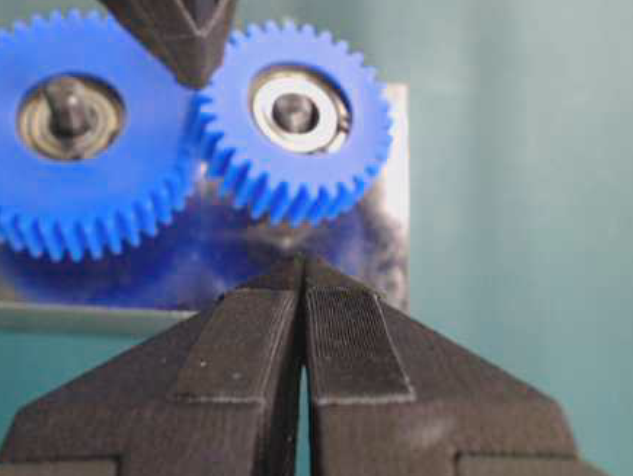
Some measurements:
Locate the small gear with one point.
(294, 121)

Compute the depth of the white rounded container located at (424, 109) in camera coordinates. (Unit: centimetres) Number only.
not in view

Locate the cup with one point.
can't see any cup

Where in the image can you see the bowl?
no bowl visible

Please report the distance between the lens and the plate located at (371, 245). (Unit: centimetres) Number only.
29.0

